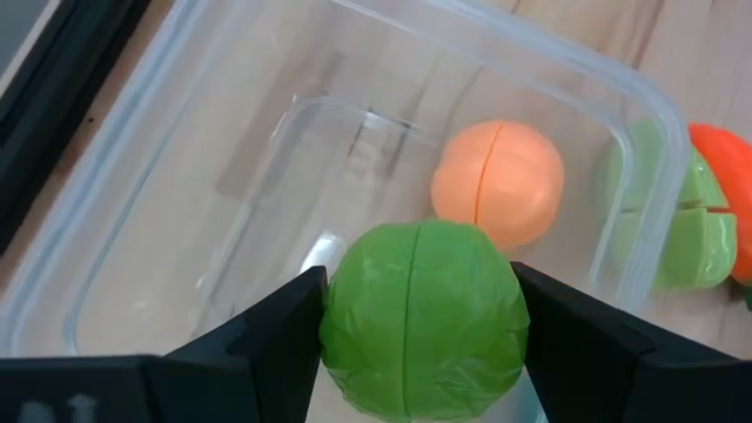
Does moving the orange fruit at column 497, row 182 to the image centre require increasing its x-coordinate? No.
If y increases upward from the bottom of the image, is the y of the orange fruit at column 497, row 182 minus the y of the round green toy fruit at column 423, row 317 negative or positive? Positive.
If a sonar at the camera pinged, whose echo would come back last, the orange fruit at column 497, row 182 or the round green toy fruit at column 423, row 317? The orange fruit.
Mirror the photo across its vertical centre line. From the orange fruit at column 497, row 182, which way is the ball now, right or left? Right.
